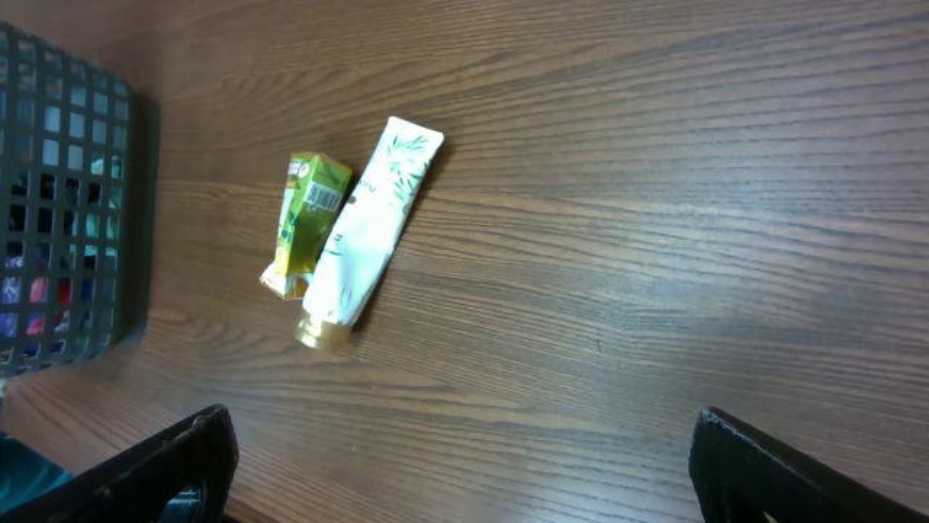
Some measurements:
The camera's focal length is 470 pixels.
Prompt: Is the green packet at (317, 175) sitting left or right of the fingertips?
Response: Left.

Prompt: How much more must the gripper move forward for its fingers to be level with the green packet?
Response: Roughly 33.9 cm.

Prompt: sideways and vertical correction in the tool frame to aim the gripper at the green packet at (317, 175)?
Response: Left by 12.9 cm, down by 3.4 cm.

